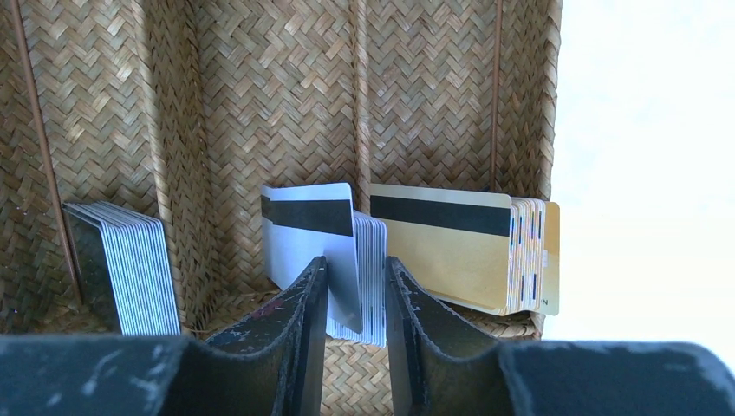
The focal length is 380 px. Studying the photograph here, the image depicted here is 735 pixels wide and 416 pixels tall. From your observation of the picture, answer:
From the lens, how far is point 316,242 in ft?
0.506

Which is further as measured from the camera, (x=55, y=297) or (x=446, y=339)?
(x=55, y=297)

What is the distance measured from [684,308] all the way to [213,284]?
1.036 feet

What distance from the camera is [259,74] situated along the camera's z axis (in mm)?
202

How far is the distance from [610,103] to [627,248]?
9.6 centimetres

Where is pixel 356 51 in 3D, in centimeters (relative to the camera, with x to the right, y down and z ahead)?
(-0.6, -7.8, 18.4)

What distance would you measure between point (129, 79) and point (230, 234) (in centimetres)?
9.8

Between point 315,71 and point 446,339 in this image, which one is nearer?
point 446,339

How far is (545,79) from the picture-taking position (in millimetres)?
159

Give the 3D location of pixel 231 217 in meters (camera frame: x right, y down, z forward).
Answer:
(-0.078, 0.004, 0.214)

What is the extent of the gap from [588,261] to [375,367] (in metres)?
0.157

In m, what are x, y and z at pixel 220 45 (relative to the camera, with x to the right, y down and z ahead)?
(-0.078, -0.087, 0.197)

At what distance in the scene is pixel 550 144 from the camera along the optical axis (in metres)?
0.162

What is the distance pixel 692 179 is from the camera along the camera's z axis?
0.792 feet

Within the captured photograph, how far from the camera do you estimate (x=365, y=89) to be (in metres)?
0.176

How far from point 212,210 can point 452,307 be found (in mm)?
140

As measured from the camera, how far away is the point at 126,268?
152 millimetres

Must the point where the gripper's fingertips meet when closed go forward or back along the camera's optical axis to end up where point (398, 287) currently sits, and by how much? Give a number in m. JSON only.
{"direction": "back", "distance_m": 0.041}

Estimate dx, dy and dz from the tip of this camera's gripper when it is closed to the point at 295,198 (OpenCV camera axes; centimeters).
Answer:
(-2.8, -2.6, 1.8)

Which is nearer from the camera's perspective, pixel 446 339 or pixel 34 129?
pixel 446 339

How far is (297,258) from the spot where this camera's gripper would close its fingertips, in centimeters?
3.2

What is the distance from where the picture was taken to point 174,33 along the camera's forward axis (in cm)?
17.1

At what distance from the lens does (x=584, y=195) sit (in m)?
0.237

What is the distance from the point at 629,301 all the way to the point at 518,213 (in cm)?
15.9

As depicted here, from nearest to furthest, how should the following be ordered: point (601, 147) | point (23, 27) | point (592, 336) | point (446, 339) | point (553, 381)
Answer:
1. point (553, 381)
2. point (446, 339)
3. point (23, 27)
4. point (601, 147)
5. point (592, 336)

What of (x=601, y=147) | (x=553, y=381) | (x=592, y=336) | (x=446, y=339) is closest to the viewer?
(x=553, y=381)

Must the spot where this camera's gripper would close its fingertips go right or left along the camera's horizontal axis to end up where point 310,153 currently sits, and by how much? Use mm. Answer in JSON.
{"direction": "left", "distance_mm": 28}
